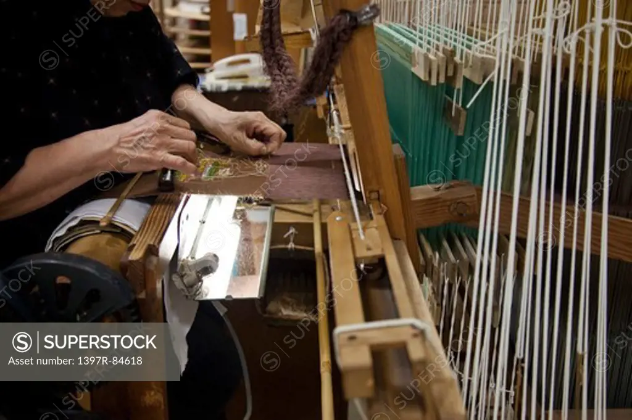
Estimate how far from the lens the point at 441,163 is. 1.72 meters
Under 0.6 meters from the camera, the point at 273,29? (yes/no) no
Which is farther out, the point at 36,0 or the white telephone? the white telephone
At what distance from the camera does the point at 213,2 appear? 3.14 meters
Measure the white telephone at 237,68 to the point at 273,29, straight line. 1.44 meters
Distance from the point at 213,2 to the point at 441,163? 1.67 meters
